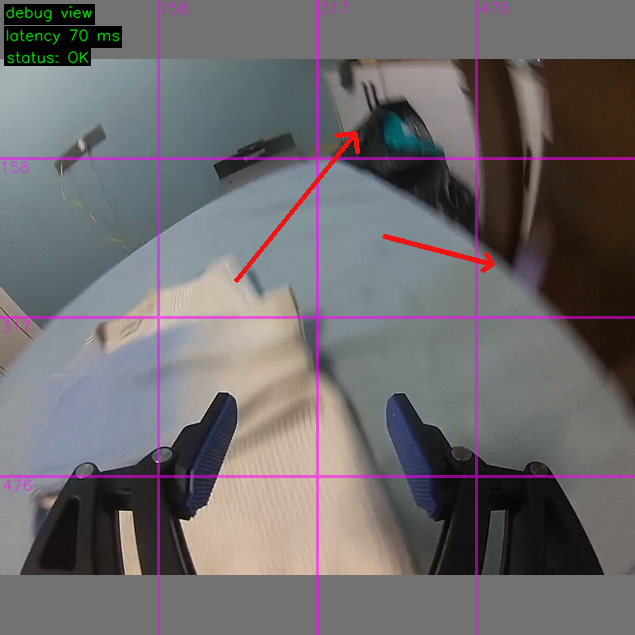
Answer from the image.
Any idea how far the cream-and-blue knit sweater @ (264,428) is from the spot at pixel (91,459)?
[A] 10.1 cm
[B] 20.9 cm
[B]
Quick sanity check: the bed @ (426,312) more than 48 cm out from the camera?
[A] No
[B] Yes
[A]
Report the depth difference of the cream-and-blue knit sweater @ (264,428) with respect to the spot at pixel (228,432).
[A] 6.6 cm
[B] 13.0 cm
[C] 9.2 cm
[C]
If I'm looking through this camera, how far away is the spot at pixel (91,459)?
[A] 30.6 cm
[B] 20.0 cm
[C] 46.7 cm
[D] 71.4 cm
[B]
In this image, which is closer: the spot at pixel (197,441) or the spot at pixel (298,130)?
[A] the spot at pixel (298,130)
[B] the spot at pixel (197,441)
[B]
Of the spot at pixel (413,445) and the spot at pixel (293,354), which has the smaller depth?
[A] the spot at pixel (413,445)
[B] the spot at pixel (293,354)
[A]
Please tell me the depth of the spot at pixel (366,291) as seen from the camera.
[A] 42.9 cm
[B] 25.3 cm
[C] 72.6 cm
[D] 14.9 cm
[B]
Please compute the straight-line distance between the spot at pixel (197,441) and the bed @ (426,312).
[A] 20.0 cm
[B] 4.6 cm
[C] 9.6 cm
[A]
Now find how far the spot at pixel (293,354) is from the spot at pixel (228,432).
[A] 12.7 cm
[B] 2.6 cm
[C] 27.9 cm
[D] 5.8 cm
[A]
